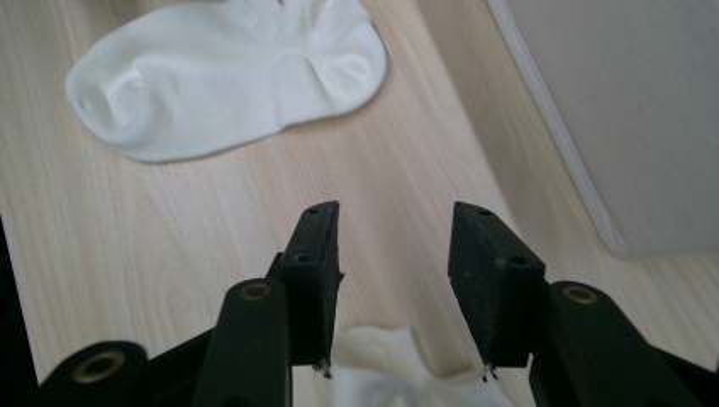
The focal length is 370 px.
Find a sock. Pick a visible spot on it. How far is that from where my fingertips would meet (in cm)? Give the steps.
Where the fingertips would meet: pixel (388, 225), depth ≈ 11.2 cm
Sock: pixel (229, 77), depth ≈ 19.6 cm
Forward = object depth - fingertip depth = 19.6 - 11.2 = 8.4 cm
Right of the fingertips ≈ -7.8 cm
Down from the fingertips ≈ -7.4 cm
Straight-line distance = √(forward² + right² + down²) = √(8.4² + (-7.8)² + (-7.4)²) = 13.6 cm
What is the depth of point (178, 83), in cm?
19.6
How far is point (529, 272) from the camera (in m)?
0.069
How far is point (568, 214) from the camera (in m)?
0.181
